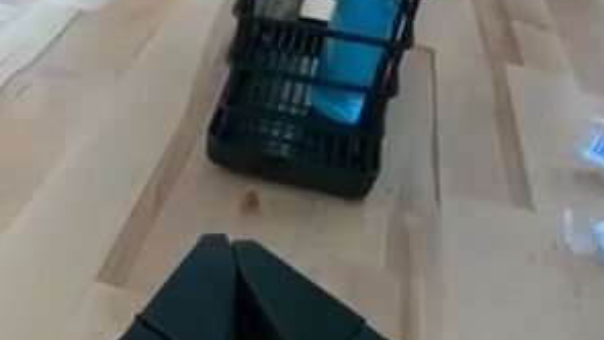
[INFO] depth of the point at x=173, y=115: 335 mm
[INFO] the point at x=580, y=109 distance from viewpoint: 425 mm
[INFO] the point at x=361, y=103 distance to camera: 312 mm
[INFO] measured depth of the point at x=365, y=82: 304 mm
[INFO] larger camera distance the point at x=367, y=105 or the point at x=336, y=324: the point at x=367, y=105
[INFO] the point at x=580, y=109 to the point at x=336, y=324 dist: 385 mm
